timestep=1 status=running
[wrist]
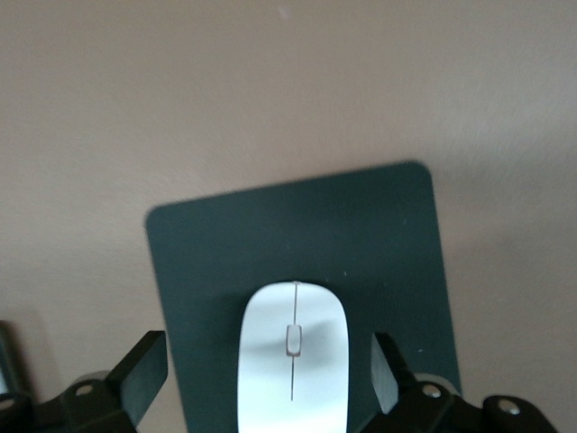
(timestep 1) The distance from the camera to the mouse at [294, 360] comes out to 0.177 metres.
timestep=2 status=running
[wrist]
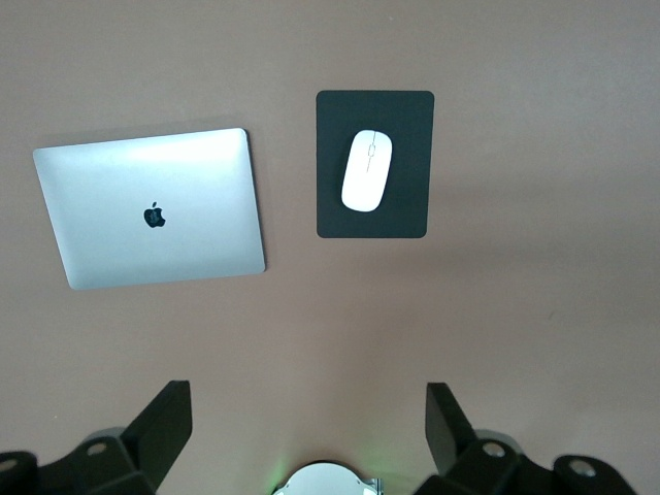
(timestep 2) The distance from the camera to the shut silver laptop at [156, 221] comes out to 0.584 metres.
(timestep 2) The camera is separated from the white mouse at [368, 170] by 0.553 metres.
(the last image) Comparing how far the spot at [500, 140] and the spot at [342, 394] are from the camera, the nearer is the spot at [500, 140].
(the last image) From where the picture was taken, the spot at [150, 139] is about 0.556 metres away.
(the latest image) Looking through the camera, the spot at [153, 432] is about 0.119 metres away.
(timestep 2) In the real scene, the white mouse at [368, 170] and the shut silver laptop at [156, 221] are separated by 0.317 metres, point to point.
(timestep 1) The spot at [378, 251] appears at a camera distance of 0.195 metres.
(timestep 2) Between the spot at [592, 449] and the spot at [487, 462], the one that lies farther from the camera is the spot at [592, 449].
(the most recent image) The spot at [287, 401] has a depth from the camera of 0.674 metres.
